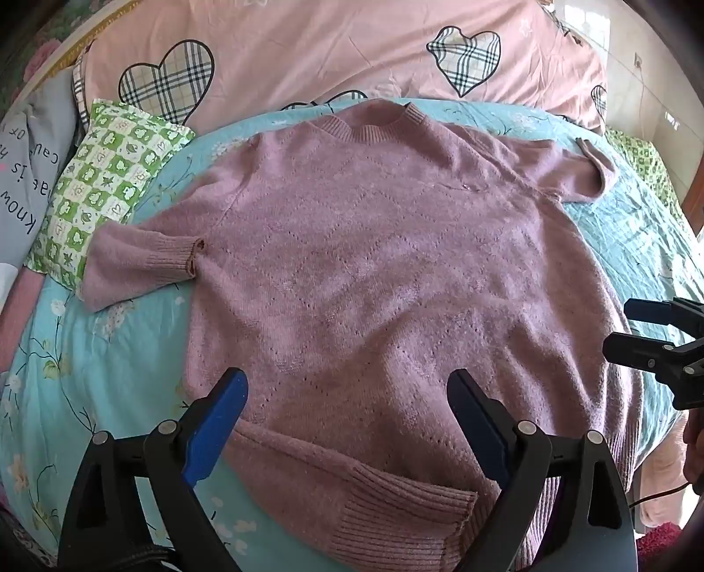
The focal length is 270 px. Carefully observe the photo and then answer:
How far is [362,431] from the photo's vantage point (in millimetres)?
175

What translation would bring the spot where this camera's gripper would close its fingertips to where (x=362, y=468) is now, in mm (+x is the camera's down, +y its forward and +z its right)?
(75, 17, 10)

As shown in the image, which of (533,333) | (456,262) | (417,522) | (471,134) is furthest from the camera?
(471,134)

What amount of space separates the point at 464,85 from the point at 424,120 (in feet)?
0.794

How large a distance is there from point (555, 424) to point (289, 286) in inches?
10.74

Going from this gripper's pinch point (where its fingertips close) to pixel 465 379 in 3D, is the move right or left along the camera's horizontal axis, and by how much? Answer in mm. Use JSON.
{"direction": "right", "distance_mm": 46}

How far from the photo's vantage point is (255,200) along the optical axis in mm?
306

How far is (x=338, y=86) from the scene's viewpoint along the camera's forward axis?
39.0 centimetres

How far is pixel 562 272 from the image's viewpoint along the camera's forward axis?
0.247 meters

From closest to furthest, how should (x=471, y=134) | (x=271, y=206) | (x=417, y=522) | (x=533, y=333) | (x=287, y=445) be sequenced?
(x=417, y=522) → (x=287, y=445) → (x=533, y=333) → (x=271, y=206) → (x=471, y=134)

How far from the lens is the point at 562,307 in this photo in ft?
0.738

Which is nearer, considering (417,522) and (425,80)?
(417,522)

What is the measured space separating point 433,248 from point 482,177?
0.561ft

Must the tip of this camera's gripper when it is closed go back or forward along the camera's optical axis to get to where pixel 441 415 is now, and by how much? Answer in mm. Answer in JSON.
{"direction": "forward", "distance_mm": 33}

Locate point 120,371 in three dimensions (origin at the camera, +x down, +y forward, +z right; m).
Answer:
(0.091, 0.234, -0.273)

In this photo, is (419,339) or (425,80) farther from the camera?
(425,80)

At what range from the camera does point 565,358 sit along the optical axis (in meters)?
0.171

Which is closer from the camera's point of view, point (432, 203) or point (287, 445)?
point (287, 445)

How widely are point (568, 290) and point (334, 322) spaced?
10.38 inches

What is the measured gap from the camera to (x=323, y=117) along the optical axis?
365mm

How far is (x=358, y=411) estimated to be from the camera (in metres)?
0.185

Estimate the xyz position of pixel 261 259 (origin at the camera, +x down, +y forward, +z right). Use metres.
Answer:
(-0.038, 0.274, -0.089)

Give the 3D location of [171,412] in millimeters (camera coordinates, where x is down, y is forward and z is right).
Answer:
(117, 213, -176)

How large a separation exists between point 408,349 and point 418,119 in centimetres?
32.1

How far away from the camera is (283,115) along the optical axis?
0.402 m

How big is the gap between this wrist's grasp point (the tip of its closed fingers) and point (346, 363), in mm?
86

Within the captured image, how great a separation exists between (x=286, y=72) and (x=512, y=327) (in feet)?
1.643
